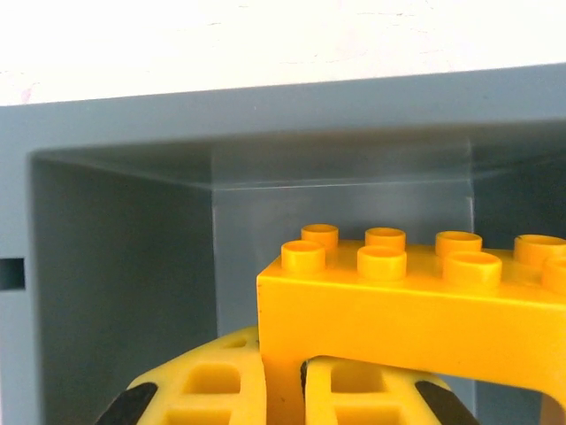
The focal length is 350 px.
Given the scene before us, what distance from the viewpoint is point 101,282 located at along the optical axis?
0.303 feet

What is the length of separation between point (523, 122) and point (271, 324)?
6.1 cm

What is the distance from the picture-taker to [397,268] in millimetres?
68

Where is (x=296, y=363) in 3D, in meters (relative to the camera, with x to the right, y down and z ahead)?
(0.004, 0.031, 0.072)

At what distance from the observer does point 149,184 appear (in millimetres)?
118

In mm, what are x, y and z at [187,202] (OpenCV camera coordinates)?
(-40, -5, 151)

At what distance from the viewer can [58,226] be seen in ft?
0.254

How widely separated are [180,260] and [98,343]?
56mm

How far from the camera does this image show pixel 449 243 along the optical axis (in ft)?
0.268

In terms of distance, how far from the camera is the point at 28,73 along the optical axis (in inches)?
7.77

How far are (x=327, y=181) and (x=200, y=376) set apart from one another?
11.8 cm

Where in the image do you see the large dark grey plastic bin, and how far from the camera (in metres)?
(115, 266), 0.099 metres

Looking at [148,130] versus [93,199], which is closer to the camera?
[148,130]

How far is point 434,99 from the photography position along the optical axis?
6.1 centimetres

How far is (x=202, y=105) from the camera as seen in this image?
0.066 meters

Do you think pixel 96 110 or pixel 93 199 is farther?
pixel 93 199

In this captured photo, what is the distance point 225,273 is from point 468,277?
13.3 centimetres

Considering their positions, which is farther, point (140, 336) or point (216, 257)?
point (216, 257)
